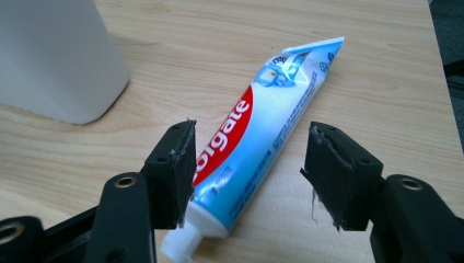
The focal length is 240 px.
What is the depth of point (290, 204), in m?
0.154
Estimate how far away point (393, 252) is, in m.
0.061
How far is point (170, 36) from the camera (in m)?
0.262
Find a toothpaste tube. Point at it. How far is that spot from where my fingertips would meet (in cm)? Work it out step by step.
Where the fingertips would meet: pixel (250, 145), depth ≈ 11.2 cm
Toothpaste tube: pixel (238, 157), depth ≈ 13.6 cm
Ahead = object depth − fingertip depth = 13.6 − 11.2 = 2.4 cm
Right of the fingertips ≈ -0.5 cm
Down from the fingertips ≈ 0.8 cm
Distance = √(ahead² + right² + down²) = √(2.4² + (-0.5)² + 0.8²) = 2.6 cm
